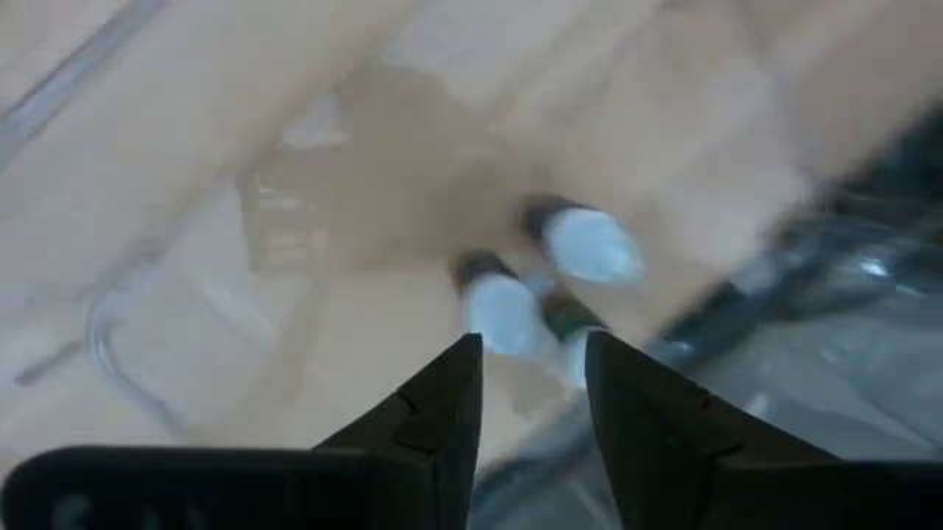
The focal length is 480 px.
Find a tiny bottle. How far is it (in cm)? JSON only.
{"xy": [587, 245], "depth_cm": 12.9}
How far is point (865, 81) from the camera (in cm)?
16.3
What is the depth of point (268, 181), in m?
0.138
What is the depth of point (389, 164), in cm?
14.3
